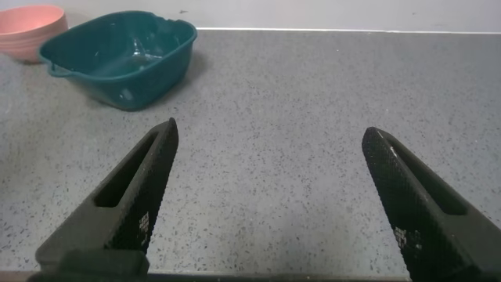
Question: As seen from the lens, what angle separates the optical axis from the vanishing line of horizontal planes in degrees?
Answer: 45

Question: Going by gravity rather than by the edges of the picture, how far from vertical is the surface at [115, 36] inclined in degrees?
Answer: 13

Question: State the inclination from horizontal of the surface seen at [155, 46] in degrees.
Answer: 69

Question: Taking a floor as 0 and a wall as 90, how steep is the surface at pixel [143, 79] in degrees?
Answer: 74

